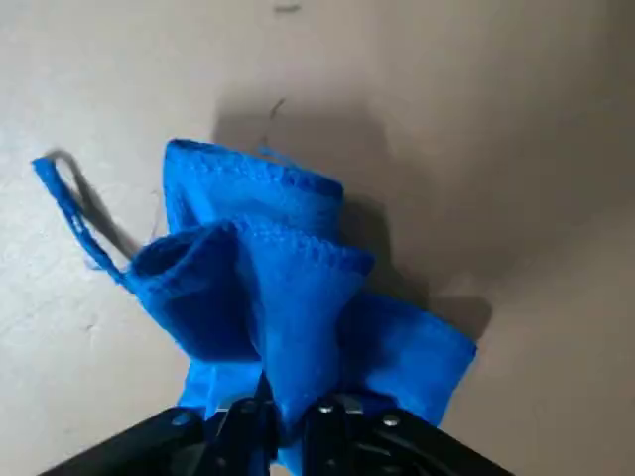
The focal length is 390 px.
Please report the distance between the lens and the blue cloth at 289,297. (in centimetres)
10

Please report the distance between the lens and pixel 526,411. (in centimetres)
18

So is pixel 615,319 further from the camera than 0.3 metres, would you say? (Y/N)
N

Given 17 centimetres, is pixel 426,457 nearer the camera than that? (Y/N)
Y

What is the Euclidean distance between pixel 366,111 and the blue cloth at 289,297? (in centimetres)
6

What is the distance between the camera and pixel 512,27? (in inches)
4

